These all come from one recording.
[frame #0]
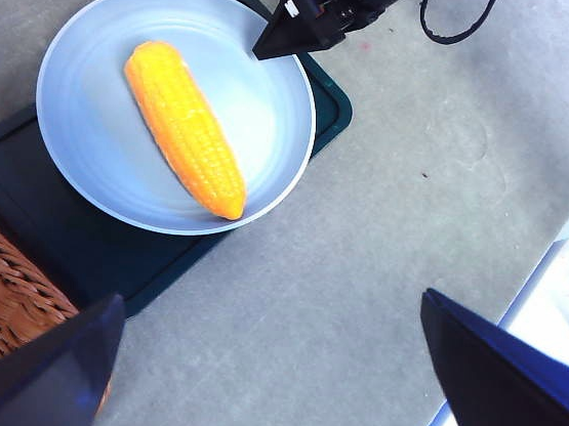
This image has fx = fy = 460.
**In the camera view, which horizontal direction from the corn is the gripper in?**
right

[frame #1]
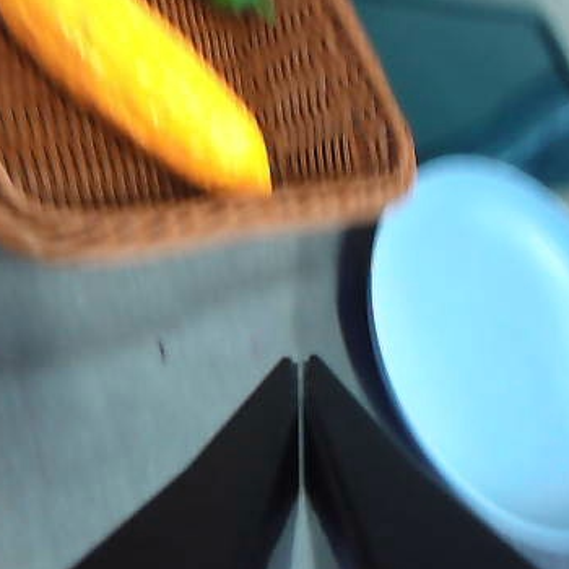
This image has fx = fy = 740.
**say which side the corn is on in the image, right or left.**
left

